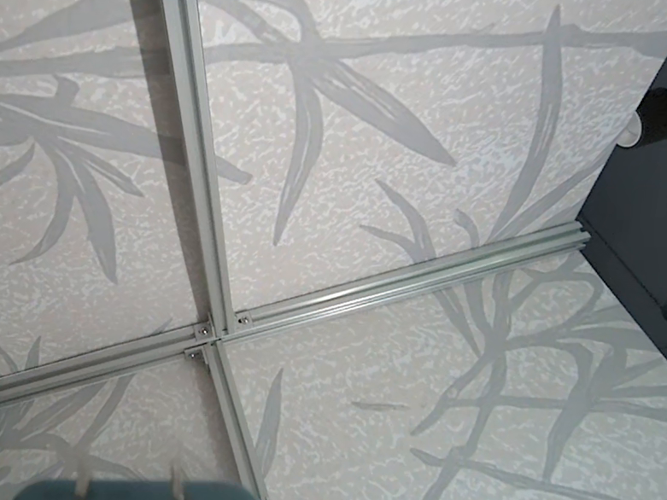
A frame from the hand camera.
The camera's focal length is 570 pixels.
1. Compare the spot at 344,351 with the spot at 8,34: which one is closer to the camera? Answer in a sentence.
Pretty sure it's the spot at 8,34.
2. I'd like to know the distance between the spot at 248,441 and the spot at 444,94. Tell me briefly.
Looks like 18.8 inches.
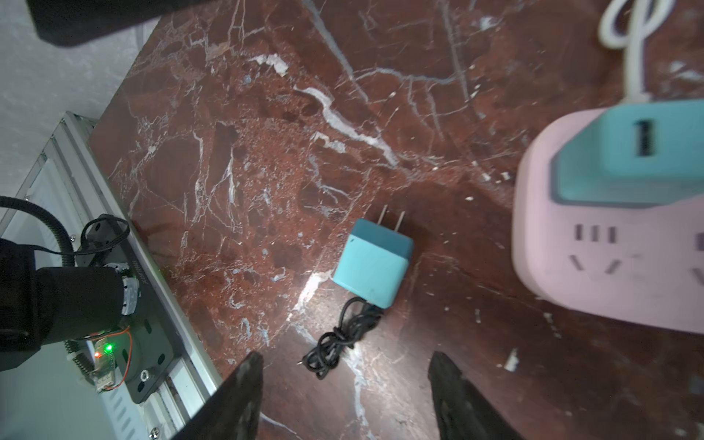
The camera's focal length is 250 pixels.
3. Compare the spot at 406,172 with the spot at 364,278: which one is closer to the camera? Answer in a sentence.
Pretty sure it's the spot at 364,278.
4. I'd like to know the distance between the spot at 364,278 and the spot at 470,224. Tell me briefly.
Looks like 3.1 inches.
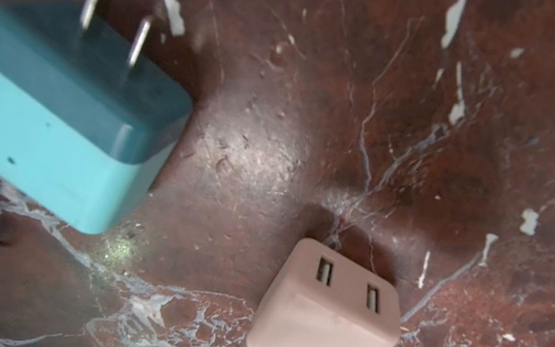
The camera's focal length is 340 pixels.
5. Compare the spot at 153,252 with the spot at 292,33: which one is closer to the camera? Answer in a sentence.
Pretty sure it's the spot at 292,33.
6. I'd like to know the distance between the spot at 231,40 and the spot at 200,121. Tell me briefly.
Looks like 1.0 inches.
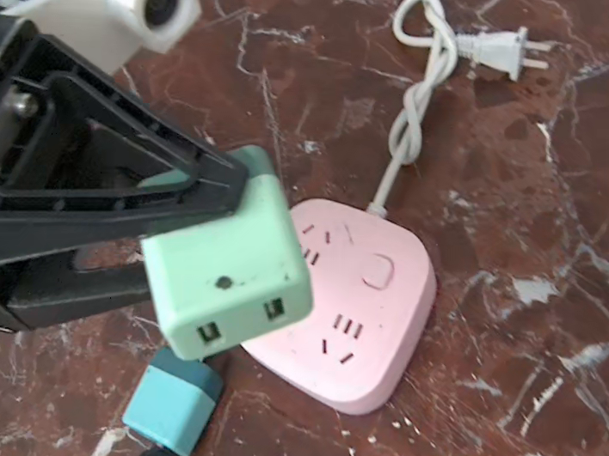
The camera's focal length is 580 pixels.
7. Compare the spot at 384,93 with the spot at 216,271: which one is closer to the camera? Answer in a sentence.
Pretty sure it's the spot at 216,271.
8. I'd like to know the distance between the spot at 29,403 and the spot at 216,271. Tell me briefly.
Looks like 12.4 inches.
